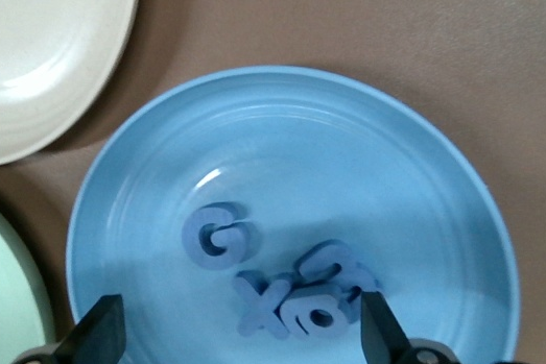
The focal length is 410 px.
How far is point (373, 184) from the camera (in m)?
0.175
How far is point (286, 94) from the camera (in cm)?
16.8
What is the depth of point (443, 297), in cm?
17.3
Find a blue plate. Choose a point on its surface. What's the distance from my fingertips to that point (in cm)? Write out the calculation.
Where the fingertips would meet: pixel (243, 298), depth ≈ 16.4 cm
Blue plate: pixel (321, 158), depth ≈ 17.7 cm
Forward = object depth - fingertip depth = 17.7 - 16.4 = 1.3 cm
Right of the fingertips ≈ 3.3 cm
Down from the fingertips ≈ -5.7 cm
Straight-line distance = √(forward² + right² + down²) = √(1.3² + 3.3² + (-5.7)²) = 6.7 cm
